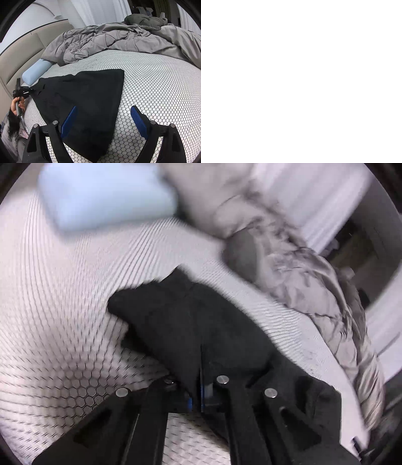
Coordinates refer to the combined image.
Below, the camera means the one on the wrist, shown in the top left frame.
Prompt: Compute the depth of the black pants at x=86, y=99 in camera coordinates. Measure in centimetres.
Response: 20.8 centimetres.

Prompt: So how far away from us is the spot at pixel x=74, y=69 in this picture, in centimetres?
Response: 47.1 centimetres.

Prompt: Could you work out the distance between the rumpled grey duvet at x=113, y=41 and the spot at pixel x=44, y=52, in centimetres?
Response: 79.9 centimetres.

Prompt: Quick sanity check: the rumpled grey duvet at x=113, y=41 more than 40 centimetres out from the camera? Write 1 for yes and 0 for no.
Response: 1

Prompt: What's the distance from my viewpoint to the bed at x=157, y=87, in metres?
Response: 0.194 metres.

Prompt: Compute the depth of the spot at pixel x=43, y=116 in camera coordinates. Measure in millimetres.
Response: 193 millimetres.

